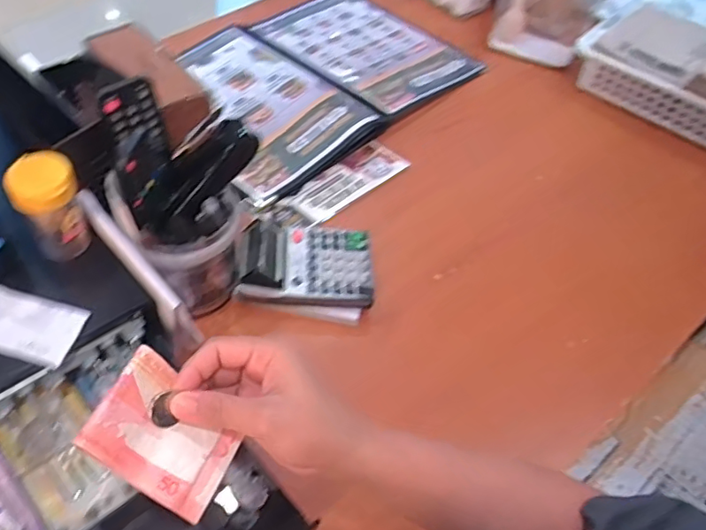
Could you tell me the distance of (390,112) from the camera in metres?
0.798

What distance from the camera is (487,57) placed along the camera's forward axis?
93.9 cm

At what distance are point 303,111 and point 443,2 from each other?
1.228 ft

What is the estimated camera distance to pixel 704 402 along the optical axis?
1.727 m

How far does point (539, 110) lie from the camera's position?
3.177ft

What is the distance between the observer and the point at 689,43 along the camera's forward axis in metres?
0.923

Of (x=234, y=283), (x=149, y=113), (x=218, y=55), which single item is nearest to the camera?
(x=149, y=113)

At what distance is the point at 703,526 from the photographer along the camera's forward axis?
33.0 cm

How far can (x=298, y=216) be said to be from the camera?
66.7cm

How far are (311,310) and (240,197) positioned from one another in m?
0.181

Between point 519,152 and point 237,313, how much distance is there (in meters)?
0.701

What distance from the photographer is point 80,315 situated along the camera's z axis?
0.423m

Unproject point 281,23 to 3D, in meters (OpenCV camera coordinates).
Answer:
(-0.120, -0.374, 0.926)

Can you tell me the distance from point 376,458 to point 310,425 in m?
0.048

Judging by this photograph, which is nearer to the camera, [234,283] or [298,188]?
[234,283]

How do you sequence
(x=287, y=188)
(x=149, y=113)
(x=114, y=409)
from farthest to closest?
(x=287, y=188) > (x=149, y=113) > (x=114, y=409)

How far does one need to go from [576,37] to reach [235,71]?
51.4 cm

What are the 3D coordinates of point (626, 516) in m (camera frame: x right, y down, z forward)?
(0.162, 0.153, 0.346)

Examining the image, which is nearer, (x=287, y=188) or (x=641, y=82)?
(x=287, y=188)

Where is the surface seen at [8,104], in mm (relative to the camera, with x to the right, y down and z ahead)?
(-270, -125, 423)

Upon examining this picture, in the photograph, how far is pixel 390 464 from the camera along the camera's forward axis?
32.3 cm

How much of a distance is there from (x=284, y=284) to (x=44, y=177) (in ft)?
0.782
